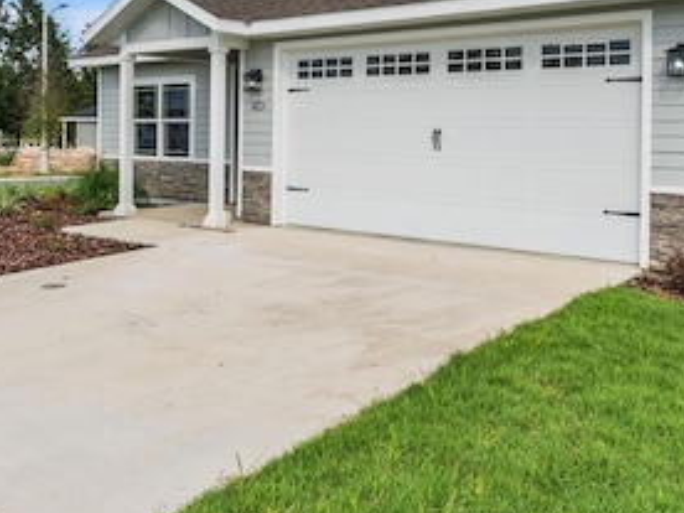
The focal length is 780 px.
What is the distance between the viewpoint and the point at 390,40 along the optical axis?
9.27m

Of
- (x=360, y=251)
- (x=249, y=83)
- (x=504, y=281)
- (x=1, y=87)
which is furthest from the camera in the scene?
(x=1, y=87)

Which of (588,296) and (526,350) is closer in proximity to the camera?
(526,350)

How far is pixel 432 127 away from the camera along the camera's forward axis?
909 cm

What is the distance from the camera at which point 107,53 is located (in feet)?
45.6

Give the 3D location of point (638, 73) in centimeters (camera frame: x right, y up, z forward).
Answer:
(288, 182, 768)

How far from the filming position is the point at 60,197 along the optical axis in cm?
1308

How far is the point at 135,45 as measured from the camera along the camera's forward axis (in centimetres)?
1106

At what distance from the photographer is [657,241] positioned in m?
7.75

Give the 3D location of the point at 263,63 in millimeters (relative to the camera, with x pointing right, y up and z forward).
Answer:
(-1087, 2670, 10495)

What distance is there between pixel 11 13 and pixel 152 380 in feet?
141

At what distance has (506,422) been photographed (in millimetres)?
3870

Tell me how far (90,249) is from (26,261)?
839 millimetres

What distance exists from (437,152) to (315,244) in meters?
1.77

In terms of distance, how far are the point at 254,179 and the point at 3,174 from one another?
21.3 m

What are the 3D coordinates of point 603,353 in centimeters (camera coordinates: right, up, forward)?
(159, -57, 498)

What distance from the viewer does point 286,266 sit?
7898mm

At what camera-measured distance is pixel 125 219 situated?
11.5 m

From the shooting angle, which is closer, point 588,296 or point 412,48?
point 588,296

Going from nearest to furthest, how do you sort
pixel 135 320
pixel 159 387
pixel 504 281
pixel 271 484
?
pixel 271 484, pixel 159 387, pixel 135 320, pixel 504 281

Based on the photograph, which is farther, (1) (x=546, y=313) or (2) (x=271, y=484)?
(1) (x=546, y=313)

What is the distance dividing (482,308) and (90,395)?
10.2ft

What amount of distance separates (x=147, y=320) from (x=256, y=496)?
299 centimetres
